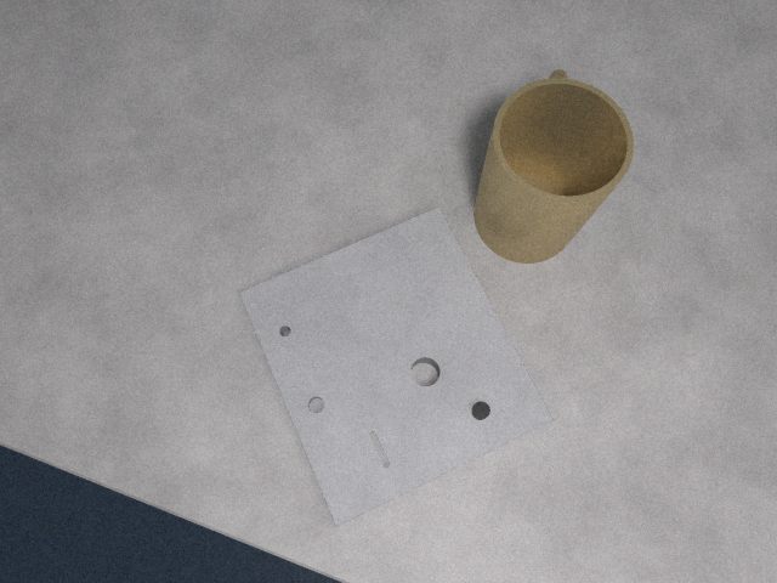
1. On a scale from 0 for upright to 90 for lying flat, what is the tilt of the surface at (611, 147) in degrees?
1 degree
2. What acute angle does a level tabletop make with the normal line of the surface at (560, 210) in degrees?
1 degree
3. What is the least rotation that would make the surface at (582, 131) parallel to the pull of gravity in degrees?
2 degrees
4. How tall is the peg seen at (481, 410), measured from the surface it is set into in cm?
0.8 cm
